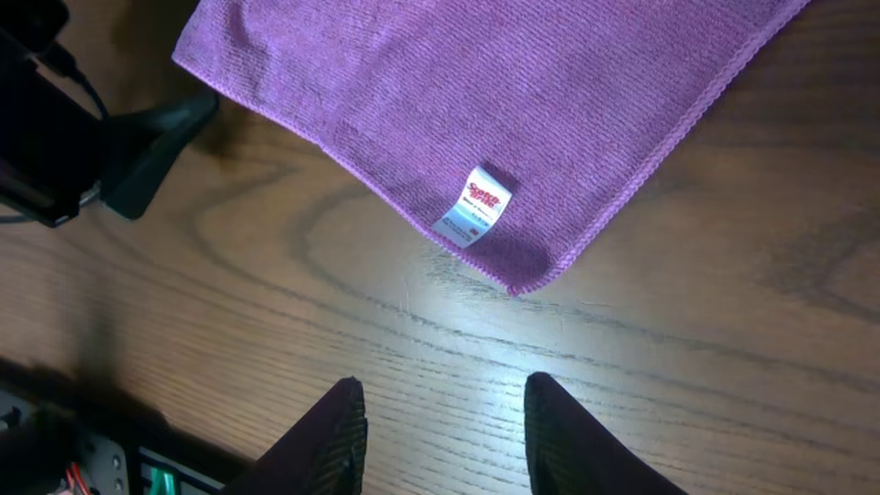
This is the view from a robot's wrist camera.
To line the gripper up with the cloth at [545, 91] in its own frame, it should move 45 mm right and 52 mm up.
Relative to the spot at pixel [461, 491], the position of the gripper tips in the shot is higher.
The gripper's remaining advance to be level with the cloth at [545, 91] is 126 mm.
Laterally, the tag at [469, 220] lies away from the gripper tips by 15 mm right.
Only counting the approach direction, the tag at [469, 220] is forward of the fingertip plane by 120 mm.
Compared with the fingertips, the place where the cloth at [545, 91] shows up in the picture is higher.
